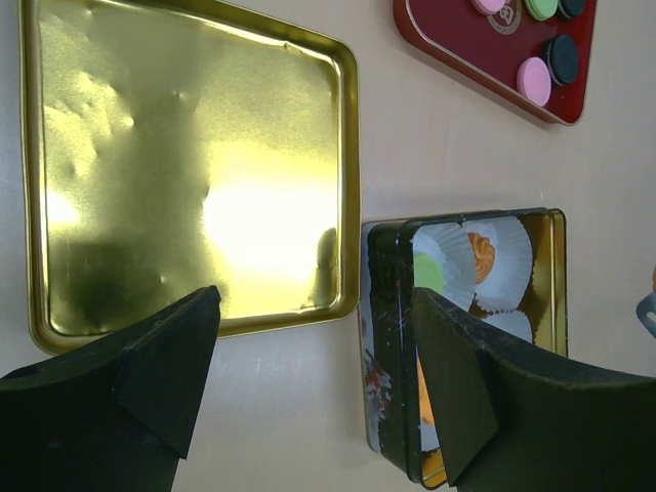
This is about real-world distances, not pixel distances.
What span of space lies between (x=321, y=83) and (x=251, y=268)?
12.4cm

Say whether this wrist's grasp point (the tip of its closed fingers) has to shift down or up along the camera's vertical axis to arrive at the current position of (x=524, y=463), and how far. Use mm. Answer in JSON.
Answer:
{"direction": "down", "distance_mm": 20}

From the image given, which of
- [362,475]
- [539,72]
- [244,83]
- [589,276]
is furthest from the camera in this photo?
[589,276]

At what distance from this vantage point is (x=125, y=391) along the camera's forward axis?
0.08m

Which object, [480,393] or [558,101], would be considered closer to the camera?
[480,393]

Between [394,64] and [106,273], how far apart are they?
9.06 inches

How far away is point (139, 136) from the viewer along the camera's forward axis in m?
0.20

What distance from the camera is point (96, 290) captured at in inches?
7.60

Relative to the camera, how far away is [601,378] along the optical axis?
0.207 feet

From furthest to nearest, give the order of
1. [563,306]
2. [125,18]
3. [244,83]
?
[563,306] → [244,83] → [125,18]

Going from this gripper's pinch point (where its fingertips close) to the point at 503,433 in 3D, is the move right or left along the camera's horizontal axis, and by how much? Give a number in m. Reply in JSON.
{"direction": "right", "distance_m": 0.038}

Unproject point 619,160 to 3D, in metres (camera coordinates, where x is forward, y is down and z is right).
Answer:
(0.473, -0.109, 0.345)

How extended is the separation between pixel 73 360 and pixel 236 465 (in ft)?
0.61

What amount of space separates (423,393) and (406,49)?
24.7cm

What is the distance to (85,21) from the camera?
0.19 m

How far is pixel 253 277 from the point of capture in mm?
235

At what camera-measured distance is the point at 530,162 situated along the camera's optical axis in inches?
14.87

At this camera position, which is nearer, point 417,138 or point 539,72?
point 417,138

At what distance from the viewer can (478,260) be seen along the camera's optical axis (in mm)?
311

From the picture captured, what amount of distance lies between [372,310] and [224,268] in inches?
3.84

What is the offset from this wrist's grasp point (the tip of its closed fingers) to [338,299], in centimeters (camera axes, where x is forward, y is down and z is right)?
(11.6, 1.5, 1.1)

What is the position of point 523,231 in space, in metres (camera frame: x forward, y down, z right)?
(0.326, -0.017, 0.157)

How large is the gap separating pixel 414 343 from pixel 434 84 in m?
0.20

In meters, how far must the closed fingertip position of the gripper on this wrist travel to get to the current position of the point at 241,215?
0.10

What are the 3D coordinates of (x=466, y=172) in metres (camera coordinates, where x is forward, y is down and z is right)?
(0.331, -0.065, 0.113)

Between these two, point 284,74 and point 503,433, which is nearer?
point 503,433

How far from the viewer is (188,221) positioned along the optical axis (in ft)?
0.70
